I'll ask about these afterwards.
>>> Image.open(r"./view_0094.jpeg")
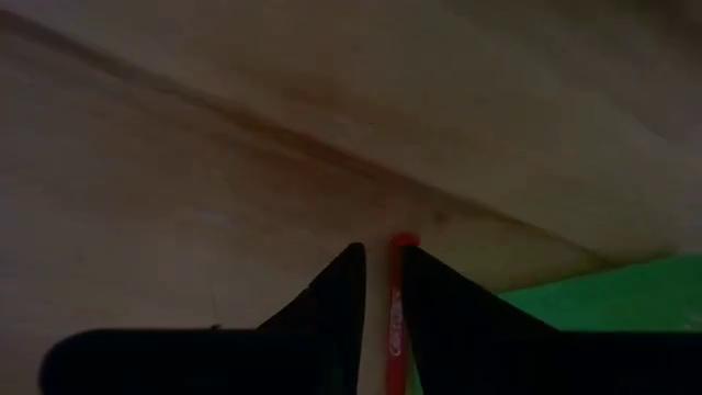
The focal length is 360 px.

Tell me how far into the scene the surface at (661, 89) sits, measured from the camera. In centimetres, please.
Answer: 12.1
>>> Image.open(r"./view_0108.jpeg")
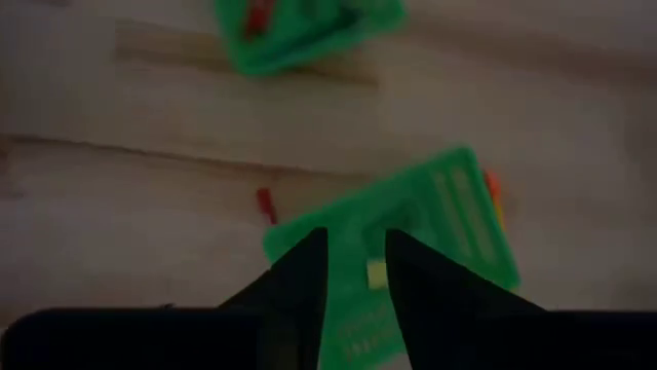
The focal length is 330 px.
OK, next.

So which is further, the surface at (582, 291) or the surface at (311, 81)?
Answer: surface at (582, 291)
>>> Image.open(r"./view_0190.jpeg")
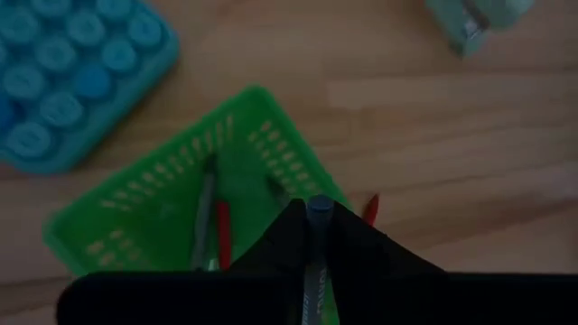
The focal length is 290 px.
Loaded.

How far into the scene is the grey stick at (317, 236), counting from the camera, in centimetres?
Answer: 9.3
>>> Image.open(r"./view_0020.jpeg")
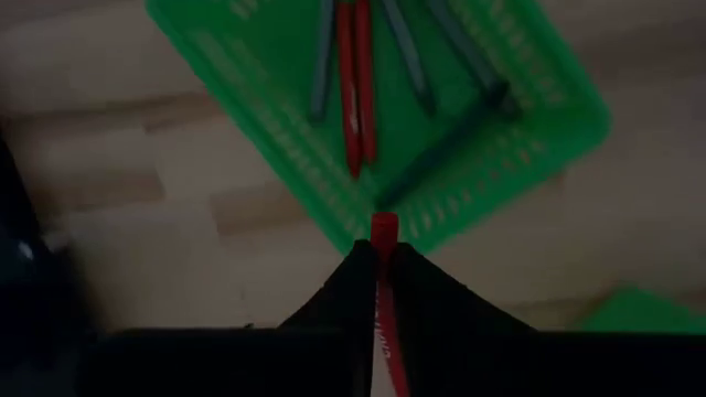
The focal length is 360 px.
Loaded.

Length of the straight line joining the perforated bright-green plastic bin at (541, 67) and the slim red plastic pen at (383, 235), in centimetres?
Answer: 9.4
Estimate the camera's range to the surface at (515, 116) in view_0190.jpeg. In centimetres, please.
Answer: 28.0
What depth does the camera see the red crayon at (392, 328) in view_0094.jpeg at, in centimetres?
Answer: 14.0
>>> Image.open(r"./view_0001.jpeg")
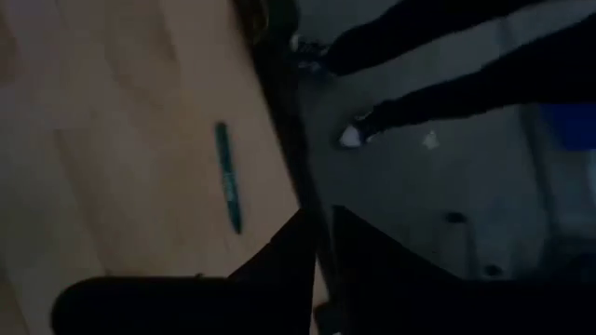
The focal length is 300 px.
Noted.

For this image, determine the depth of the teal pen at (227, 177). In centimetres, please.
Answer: 25.1
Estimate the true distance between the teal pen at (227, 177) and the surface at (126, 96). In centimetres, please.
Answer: 9.7
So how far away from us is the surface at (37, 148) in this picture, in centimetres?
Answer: 20.0
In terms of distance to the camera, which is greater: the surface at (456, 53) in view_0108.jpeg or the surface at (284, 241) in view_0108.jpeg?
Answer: surface at (456, 53) in view_0108.jpeg
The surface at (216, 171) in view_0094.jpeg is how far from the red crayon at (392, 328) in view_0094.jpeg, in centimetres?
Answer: 8.9
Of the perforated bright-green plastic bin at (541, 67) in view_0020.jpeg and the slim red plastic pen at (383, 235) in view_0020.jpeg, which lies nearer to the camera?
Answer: slim red plastic pen
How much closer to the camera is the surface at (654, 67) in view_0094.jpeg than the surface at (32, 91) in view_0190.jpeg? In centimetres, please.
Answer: 2.3
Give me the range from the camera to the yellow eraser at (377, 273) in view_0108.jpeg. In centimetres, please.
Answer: 27.1
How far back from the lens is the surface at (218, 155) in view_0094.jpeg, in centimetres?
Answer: 10.3
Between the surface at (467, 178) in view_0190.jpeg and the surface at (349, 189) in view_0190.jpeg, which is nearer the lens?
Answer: surface at (349, 189) in view_0190.jpeg
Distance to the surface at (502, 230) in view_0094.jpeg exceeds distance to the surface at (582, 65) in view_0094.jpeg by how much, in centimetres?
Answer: 2.2
